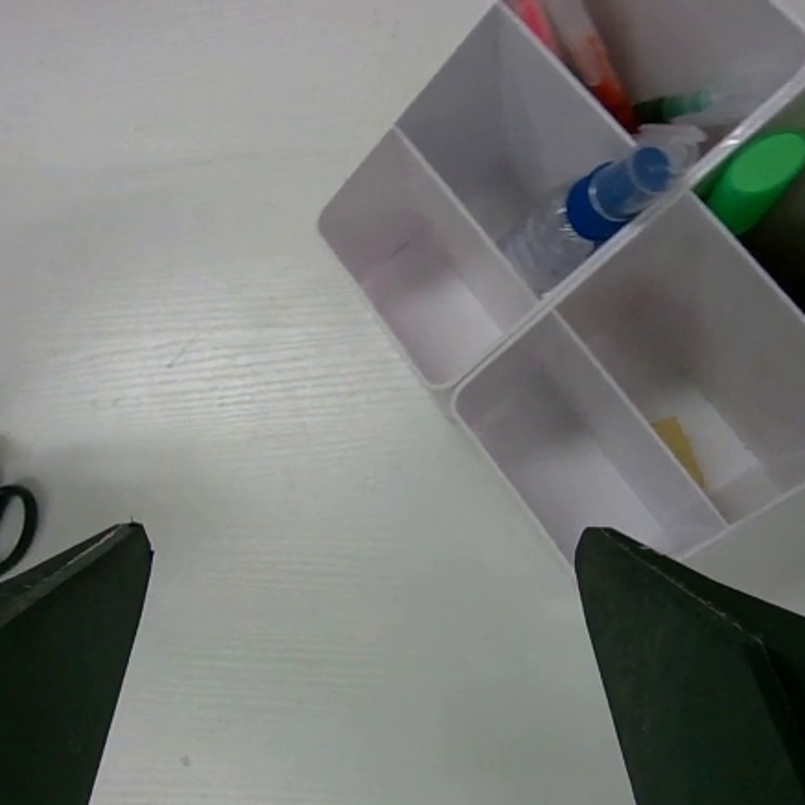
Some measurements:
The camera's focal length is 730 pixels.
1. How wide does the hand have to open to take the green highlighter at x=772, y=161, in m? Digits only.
0.018
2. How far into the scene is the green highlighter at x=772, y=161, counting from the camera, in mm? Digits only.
208
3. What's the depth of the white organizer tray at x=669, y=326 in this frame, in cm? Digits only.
29.8
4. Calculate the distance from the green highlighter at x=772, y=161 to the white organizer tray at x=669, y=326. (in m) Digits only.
0.097
